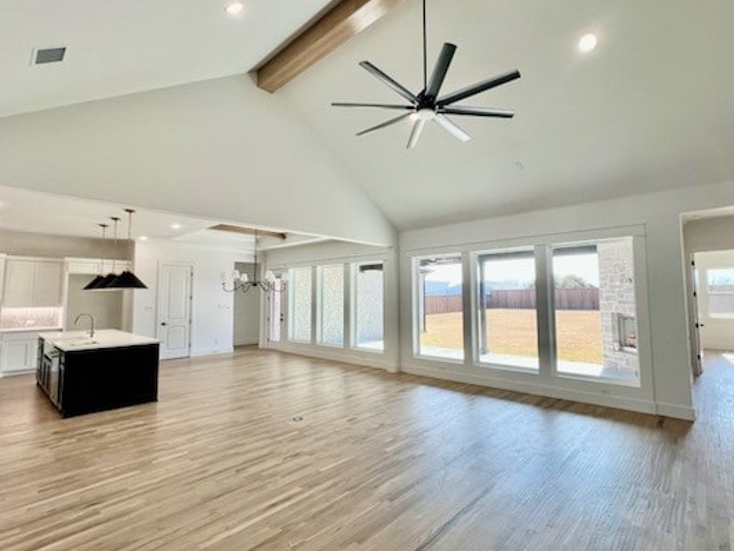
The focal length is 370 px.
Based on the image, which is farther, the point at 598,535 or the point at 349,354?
the point at 349,354

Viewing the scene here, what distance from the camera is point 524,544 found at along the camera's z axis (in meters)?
2.29

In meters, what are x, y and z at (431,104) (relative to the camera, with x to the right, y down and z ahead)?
(0.50, -1.32, 2.82)

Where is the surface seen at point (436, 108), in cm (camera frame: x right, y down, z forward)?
(55, -129, 284)

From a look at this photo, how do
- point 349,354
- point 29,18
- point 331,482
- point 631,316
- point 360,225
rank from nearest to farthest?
point 29,18, point 331,482, point 631,316, point 360,225, point 349,354

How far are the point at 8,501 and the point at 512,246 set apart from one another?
6.37m

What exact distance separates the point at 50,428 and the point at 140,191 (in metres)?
2.98

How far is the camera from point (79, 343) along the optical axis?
555cm

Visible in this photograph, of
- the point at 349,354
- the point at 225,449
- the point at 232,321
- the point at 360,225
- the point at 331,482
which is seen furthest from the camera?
the point at 232,321

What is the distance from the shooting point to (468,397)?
18.5 feet

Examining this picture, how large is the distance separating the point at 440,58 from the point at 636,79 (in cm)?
247

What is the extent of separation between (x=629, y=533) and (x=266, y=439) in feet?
10.8

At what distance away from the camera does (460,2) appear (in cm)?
355

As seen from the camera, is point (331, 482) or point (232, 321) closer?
point (331, 482)

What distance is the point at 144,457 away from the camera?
12.3 feet

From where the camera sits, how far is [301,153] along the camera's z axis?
19.0 ft

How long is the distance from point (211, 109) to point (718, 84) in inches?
217

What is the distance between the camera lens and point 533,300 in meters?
5.95

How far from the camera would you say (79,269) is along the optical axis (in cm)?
864

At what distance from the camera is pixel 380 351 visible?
811 cm

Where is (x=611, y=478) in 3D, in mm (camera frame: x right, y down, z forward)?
(2067, 1704, 3046)

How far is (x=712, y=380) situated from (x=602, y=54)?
19.6 feet

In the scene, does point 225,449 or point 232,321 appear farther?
point 232,321
